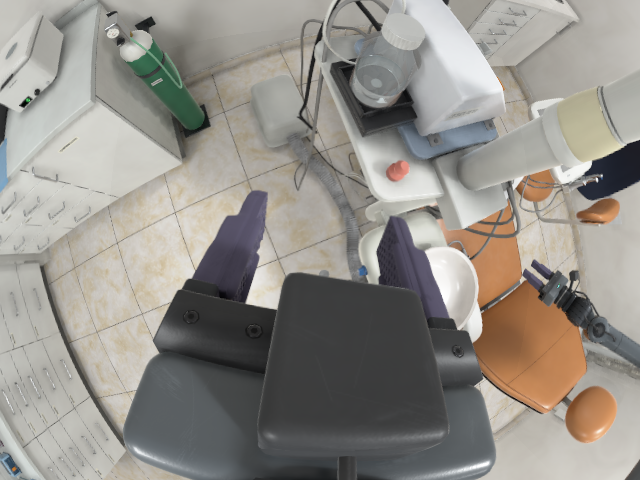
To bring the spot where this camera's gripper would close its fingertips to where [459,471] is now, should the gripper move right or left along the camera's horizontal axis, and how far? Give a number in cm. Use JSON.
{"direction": "right", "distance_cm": 3.0}

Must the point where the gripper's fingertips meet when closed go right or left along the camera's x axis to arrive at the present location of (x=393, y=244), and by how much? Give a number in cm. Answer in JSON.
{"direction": "right", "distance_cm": 3.5}

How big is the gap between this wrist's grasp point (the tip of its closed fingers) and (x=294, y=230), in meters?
1.271

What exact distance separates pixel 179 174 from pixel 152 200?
0.743 ft

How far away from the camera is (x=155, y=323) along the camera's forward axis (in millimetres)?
1343

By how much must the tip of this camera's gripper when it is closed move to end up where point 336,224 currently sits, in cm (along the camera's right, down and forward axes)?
(8.5, -7.3, 128.2)

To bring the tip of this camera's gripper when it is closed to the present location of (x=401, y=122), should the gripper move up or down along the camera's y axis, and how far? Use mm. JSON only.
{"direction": "up", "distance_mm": 152}

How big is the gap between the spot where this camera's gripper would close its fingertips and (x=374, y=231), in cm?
57.4

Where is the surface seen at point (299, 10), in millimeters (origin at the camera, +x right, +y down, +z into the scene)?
(-114, -1281, 1118)

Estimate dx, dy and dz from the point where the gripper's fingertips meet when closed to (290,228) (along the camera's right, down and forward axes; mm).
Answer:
(-159, -51, 1261)

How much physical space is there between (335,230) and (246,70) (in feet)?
3.757

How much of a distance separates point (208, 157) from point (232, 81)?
1.701 feet

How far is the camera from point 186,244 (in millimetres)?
1370

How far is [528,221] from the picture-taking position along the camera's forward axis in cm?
155.9

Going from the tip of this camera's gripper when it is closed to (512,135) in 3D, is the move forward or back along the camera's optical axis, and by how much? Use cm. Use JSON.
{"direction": "forward", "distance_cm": 8.1}

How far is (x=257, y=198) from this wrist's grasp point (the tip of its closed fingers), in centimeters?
4.3

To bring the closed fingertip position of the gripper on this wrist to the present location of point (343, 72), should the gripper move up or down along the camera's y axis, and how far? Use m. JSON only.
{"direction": "up", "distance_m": 0.226}

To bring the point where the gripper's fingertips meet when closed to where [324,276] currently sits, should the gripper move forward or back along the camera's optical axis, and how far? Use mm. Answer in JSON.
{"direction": "back", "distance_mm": 101}

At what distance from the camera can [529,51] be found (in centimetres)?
123.8

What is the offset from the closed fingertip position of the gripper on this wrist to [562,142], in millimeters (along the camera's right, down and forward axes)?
(222, -81, 8)
